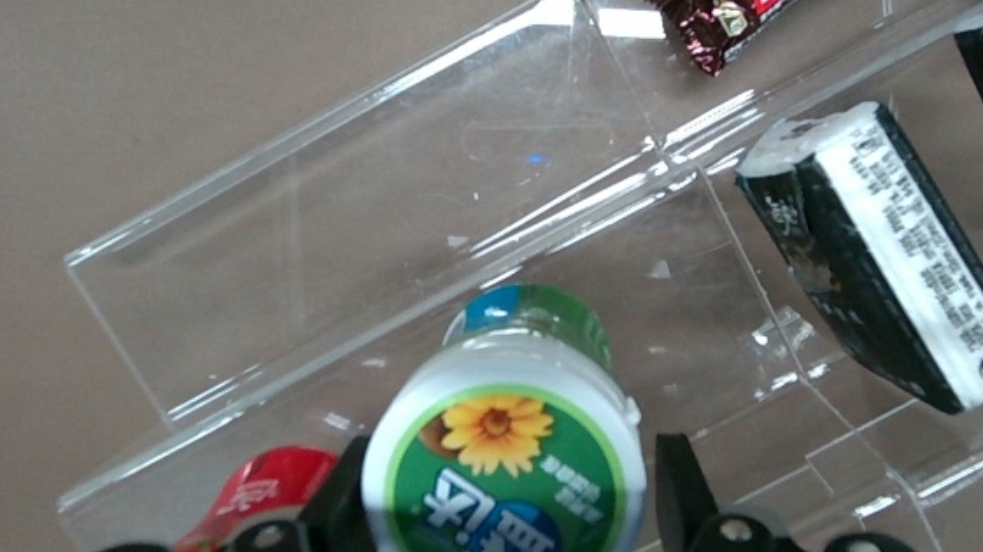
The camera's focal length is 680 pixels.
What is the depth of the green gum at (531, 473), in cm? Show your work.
Actual size ≈ 5.4 cm
Opposite edges: (409, 380), (630, 549)
Apparent size = sqrt((630 - 409)^2 + (549 - 380)^2) = 278 px
Depth = focal length * actual size / apparent size = 680 * 5.4 / 278 = 13.2 cm
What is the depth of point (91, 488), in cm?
30.4
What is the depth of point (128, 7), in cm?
28.7
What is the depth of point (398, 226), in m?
0.294
